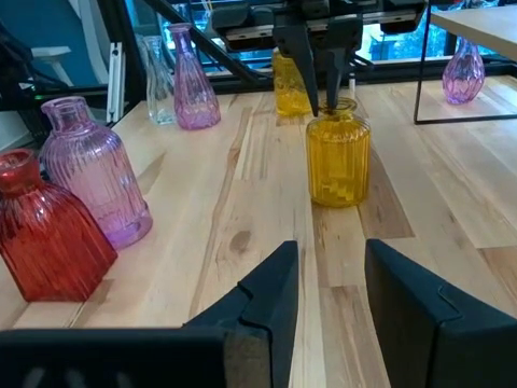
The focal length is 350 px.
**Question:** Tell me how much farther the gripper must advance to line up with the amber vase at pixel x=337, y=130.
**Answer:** Around 0.215 metres to go.

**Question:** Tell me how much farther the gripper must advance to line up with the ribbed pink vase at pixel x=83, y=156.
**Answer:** Around 0.171 metres to go.

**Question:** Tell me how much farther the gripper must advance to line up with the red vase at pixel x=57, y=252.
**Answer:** Around 0.124 metres to go.

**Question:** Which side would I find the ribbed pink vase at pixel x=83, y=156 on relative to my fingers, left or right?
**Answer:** Confirmed: left.

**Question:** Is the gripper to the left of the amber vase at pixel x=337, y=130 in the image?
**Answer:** yes

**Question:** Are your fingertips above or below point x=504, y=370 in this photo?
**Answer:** The fingertips appear above point x=504, y=370 in the photo.

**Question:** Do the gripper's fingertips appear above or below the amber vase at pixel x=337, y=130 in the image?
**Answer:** In the image, the gripper's fingertips are below the amber vase at pixel x=337, y=130.

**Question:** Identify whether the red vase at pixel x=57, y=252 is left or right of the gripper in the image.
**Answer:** Left.

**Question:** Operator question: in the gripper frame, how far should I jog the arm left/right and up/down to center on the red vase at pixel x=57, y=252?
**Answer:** Go 0.185 metres to the left and 0.071 metres down.

